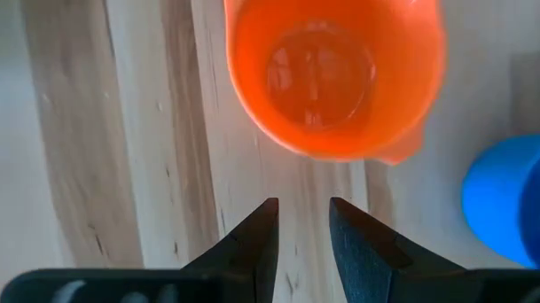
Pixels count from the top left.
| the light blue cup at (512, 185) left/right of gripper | Right. |
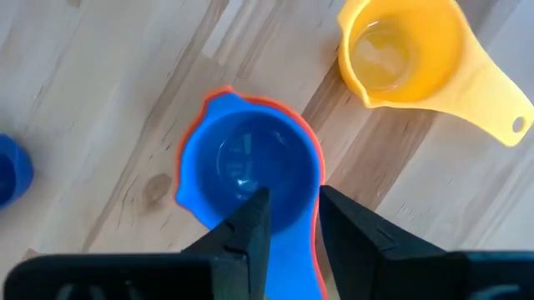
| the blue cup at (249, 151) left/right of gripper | Left. |
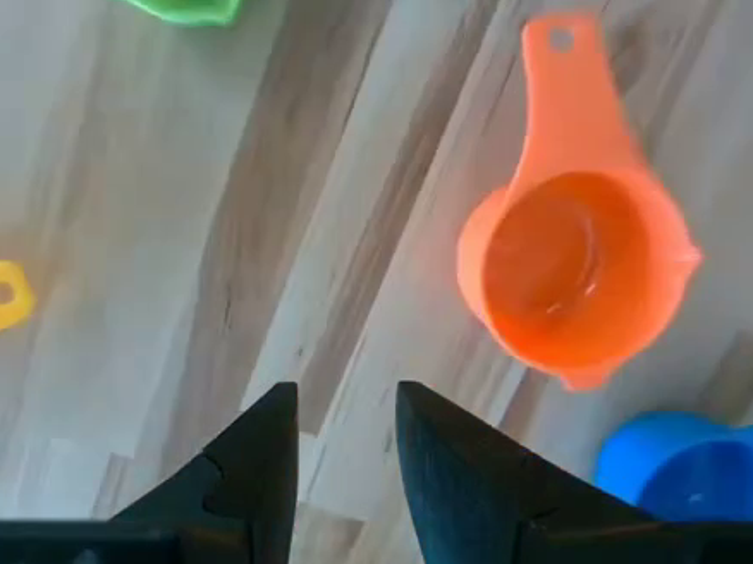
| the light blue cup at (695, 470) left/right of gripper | Right. |
